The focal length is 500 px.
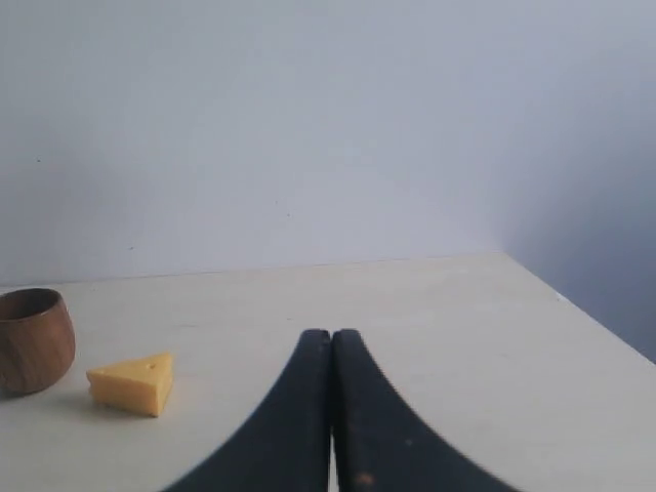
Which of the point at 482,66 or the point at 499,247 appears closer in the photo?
the point at 482,66

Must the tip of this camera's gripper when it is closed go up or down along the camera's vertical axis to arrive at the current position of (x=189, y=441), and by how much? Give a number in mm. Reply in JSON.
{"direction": "down", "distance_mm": 137}

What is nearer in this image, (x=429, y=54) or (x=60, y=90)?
(x=60, y=90)

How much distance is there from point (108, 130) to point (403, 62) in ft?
1.195

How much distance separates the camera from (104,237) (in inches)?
25.65

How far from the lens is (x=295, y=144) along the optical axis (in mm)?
642

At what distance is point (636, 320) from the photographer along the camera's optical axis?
2.764ft

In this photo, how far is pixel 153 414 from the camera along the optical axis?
16.86 inches

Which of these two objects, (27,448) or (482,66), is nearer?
(27,448)

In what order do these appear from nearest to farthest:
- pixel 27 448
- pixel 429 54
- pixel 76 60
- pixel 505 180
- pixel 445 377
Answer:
pixel 27 448 < pixel 445 377 < pixel 76 60 < pixel 429 54 < pixel 505 180

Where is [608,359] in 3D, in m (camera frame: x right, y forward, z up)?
(0.283, 0.512, -0.134)

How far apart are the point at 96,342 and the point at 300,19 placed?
0.421 meters

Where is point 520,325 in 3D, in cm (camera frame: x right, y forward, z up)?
(21.8, 57.2, -11.2)

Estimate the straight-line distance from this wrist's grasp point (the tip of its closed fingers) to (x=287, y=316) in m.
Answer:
0.472

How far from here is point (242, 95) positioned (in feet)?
1.998

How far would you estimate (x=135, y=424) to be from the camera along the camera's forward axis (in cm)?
42.0

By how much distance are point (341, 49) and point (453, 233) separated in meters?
0.302

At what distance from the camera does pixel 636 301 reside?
0.828 meters

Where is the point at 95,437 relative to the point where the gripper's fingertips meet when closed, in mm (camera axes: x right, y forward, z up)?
(-186, 287, -135)

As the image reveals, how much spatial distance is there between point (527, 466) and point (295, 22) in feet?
1.636

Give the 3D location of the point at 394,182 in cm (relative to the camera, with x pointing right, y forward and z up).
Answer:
(9.2, 68.4, 5.8)

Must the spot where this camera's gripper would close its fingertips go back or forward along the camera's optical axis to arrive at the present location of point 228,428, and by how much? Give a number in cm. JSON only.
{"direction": "forward", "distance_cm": 29.5}

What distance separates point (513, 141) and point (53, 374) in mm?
601

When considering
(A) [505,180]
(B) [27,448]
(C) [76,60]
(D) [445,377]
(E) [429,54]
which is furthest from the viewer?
(A) [505,180]

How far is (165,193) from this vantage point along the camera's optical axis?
2.104ft

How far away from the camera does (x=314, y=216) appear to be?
0.685 m

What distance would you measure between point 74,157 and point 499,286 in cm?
55.4
